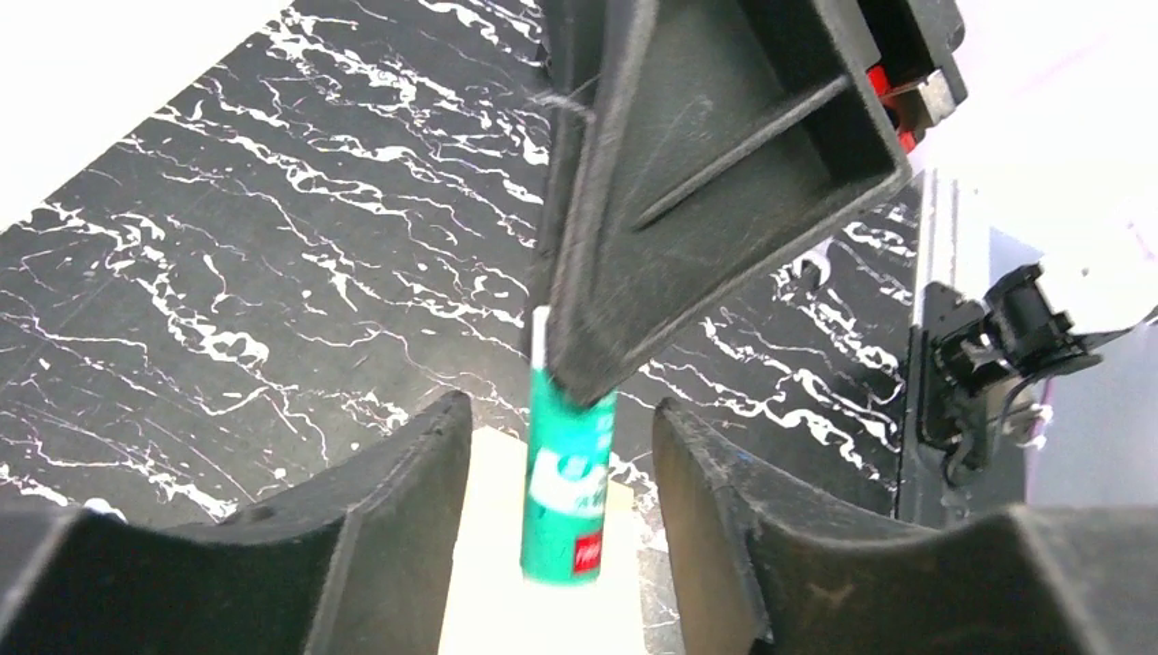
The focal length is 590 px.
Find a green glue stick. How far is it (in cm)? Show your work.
Position in the image: (566, 498)
Opposite edges: (528, 459), (609, 464)
Span in pixels = √((609 - 528)² + (464 - 459)²) = 81 px
Real span ≈ 1.7 cm
Depth = focal length · real span / span in pixels = 590 · 1.7 / 81 = 12.4 cm
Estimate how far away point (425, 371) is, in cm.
44.2
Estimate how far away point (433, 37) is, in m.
0.610
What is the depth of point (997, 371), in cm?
53.4
